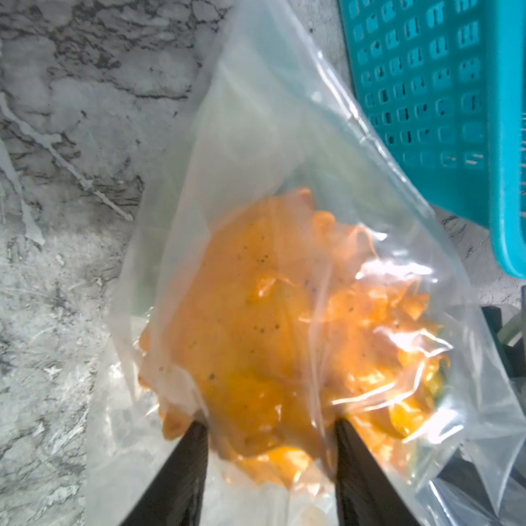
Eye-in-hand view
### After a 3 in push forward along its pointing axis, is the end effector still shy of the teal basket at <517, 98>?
No

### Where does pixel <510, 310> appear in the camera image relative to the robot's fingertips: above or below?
Pixel <510, 310> appears above the robot's fingertips in the camera image.

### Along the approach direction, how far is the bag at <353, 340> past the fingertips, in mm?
Measured along the approach axis, the fingertips are short of the bag at <353, 340> by 10 mm.

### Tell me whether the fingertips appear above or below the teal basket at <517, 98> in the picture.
The fingertips appear below the teal basket at <517, 98> in the picture.

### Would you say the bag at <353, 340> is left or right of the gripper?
Compared with the jaws, the bag at <353, 340> is off to the right.

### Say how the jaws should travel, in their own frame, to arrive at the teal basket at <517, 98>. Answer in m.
Measured from the fingertips in the gripper frame, the teal basket at <517, 98> lies 0.082 m right, 0.091 m up and 0.046 m forward.

